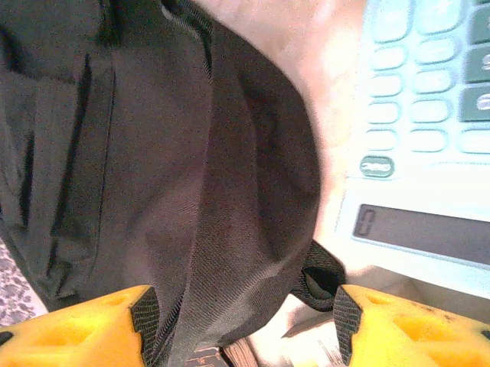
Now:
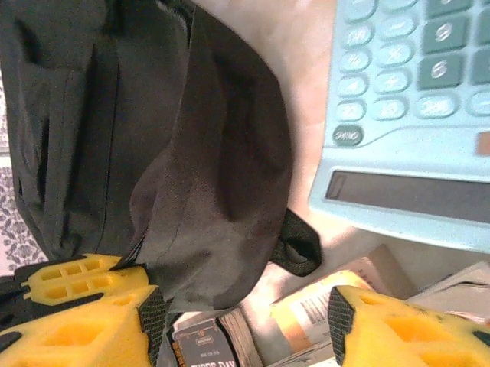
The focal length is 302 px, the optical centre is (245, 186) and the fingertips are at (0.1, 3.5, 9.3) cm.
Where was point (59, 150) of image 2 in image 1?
[46, 169]
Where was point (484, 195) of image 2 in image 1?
out of view
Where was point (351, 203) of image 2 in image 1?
[382, 243]
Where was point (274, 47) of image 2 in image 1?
[289, 61]
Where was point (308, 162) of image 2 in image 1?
[330, 190]
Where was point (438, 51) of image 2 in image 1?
[484, 81]
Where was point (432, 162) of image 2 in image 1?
[475, 203]
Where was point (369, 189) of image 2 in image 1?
[401, 228]
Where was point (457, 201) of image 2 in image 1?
out of view
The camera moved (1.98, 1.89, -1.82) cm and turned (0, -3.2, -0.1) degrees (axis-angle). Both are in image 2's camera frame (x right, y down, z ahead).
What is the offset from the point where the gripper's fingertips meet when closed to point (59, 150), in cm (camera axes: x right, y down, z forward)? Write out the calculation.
In image 1: (46, 169)
Lens distortion: small
Corrected for the turn = (46, 169) rotated by (0, 3.2, 0.1) degrees = (69, 169)
Shift in y = 169 - 150 = 19 px
Pixels from centre = 169 - 186 = -17 px
Depth = (focal length * move down - pixels from centre * move ahead) / shift = (302 * 1.89 - (-17) * (-1.82)) / 19 = (570.78 - 30.94) / 19 = 539.84 / 19 = 28.4 cm
Right of the camera: about -17.7 cm
Down from the camera: about -3.5 cm
From the fingertips = (right, down, depth) - fingertips = (-17.7, -3.5, 28.4) - (0.1, 3.5, 9.3) = (-17.8, -7.0, 19.1) cm
Is that point where the fingertips would close? no
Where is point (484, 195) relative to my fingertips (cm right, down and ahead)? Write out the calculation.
In image 1: out of view, so can't triangulate
Estimated depth: about 12.6 cm
Right of the camera = (x - centre x) * depth / focal length = (484 - 245) * 12.6 / 302 = 10.0 cm
Down from the camera = (y - centre y) * depth / focal length = (195 - 186) * 12.6 / 302 = 0.4 cm
From the fingertips = (right, down, depth) - fingertips = (10.0, 0.4, 12.6) - (0.1, 3.5, 9.3) = (9.9, -3.1, 3.3) cm
Is that point where the fingertips would close? no
